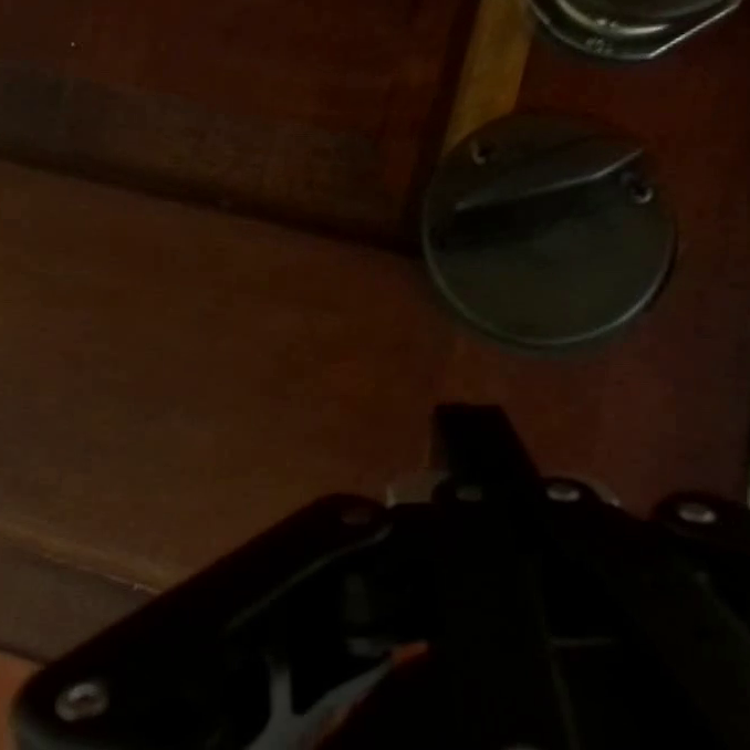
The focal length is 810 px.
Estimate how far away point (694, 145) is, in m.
0.209
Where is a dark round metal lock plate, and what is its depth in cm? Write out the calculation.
Pixel: (545, 228)
Edge pixels: (431, 279), (653, 186)
Size in the image = sqrt((653 - 431)^2 + (279 - 186)^2) = 241 px
Real size: about 5.9 cm
Distance from the camera = focal length * real size / size in the image = 810 * 5.9 / 241 = 19.8 cm
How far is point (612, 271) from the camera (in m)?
0.196
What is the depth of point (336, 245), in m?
0.217
